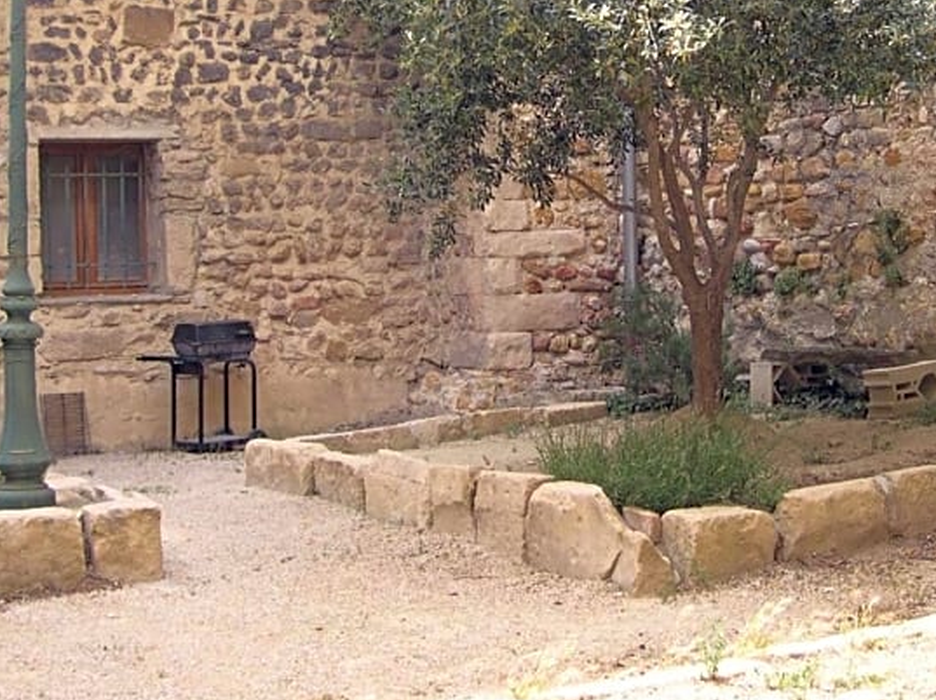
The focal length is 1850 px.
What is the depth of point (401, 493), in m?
7.95
